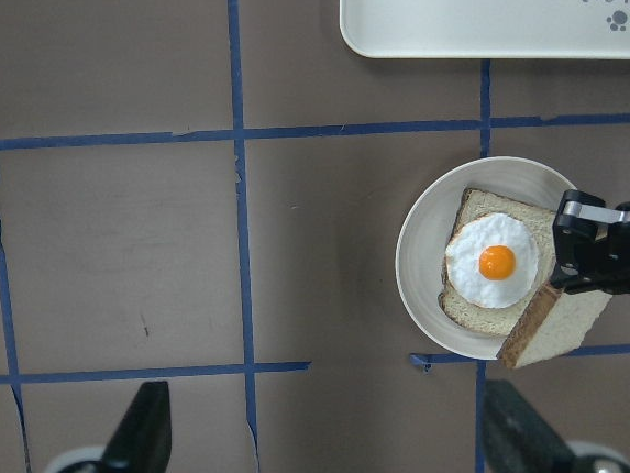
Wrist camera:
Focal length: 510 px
| lateral and vertical TCP move to the plate at (518,178) | Right 21.7 centimeters and up 5.3 centimeters |
| left or right from the gripper to the bread at (555,321) | Right |
| the bread at (555,321) distance from lens | 39.8 centimeters |
| the plate at (518,178) depth value | 49.2 centimeters |
